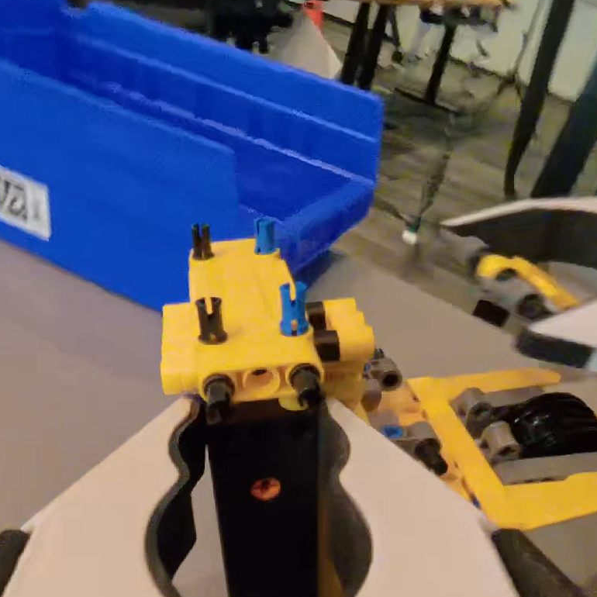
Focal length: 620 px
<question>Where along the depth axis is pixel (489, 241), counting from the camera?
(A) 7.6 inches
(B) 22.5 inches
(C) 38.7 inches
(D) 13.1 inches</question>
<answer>A</answer>
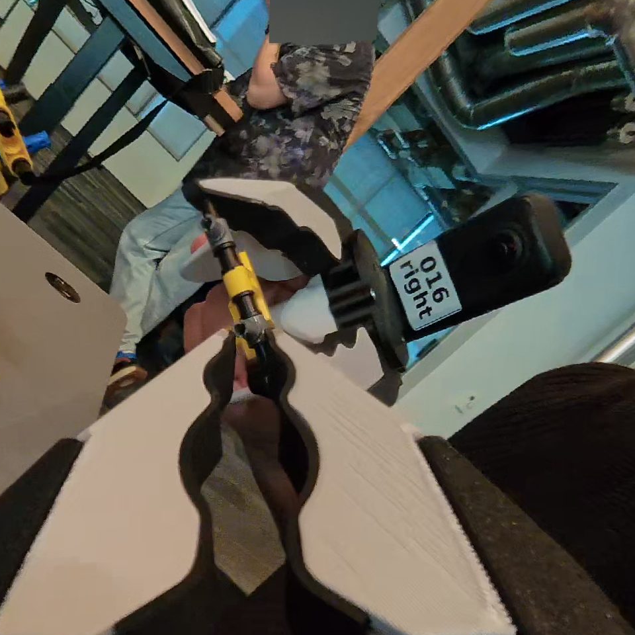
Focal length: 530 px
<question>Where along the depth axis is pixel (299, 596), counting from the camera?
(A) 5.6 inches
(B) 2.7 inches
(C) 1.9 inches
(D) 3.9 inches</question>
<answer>B</answer>
